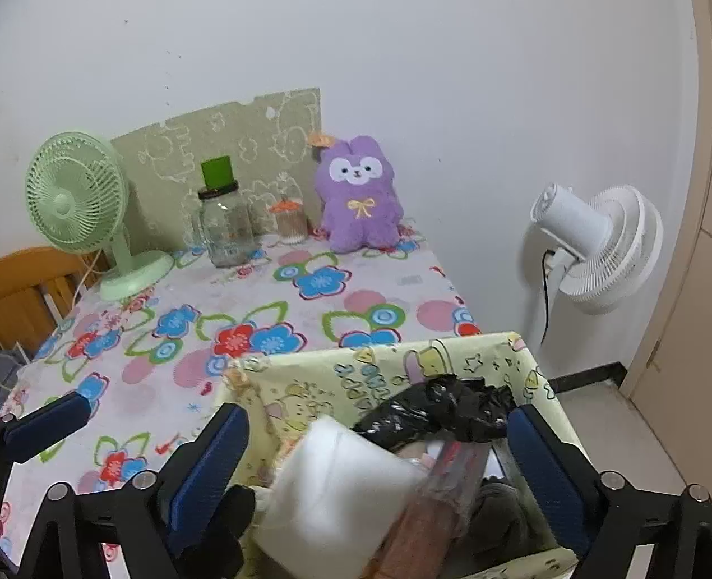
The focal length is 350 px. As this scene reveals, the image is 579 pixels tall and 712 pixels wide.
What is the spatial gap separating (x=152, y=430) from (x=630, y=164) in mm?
1092

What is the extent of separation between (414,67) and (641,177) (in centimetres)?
67.2

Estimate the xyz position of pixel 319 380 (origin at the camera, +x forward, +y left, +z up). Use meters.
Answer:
(0.216, 0.024, -0.058)

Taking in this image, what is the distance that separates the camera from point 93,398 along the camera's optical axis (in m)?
0.320

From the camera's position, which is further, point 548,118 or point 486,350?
point 548,118

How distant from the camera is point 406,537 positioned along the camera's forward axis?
0.155 meters

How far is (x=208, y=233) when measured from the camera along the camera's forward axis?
54.2 cm

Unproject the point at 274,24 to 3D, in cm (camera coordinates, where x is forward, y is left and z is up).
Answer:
(48.9, 15.7, 49.2)

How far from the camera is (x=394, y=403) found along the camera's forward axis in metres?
0.197

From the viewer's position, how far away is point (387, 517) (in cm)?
14.3

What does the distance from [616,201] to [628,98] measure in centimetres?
33.3

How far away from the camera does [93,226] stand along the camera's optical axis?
0.435 m

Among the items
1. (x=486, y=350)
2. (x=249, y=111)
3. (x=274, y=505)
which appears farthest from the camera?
(x=249, y=111)

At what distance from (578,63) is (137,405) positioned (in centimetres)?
99.0

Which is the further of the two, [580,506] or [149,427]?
[149,427]

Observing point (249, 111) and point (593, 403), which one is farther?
point (593, 403)

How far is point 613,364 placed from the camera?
1040 millimetres

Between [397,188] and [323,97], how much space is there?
237 millimetres

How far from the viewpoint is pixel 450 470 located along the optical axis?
0.534 feet

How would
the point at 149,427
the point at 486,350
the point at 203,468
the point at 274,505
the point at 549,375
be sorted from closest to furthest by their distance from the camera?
the point at 203,468 → the point at 274,505 → the point at 486,350 → the point at 149,427 → the point at 549,375

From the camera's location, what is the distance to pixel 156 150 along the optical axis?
582 mm

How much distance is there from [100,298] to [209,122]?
40.1 cm

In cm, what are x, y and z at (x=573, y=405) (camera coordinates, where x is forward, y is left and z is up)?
(104.5, -80.5, -42.0)
